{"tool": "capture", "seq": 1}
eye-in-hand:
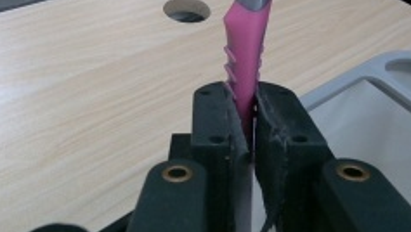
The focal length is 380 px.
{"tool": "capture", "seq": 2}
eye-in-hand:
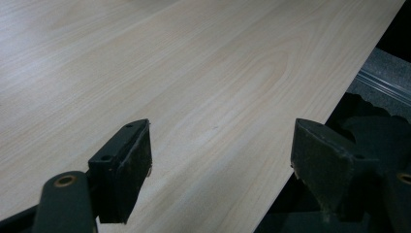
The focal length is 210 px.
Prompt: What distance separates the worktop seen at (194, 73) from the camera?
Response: 0.181 meters

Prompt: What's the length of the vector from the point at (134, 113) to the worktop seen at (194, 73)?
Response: 0.061 meters

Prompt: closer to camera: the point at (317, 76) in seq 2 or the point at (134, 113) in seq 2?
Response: the point at (134, 113) in seq 2

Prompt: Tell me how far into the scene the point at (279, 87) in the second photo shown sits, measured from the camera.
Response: 0.178 meters

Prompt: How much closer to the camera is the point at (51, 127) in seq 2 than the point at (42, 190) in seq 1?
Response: 0.089 meters

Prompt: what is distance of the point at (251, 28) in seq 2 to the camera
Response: 0.219 meters

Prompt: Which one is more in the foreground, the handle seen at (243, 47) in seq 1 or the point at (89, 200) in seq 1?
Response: the handle seen at (243, 47) in seq 1

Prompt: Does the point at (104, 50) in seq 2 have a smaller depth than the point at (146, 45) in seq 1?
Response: yes

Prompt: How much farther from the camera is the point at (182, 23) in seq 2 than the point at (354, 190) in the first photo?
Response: 0.151 meters

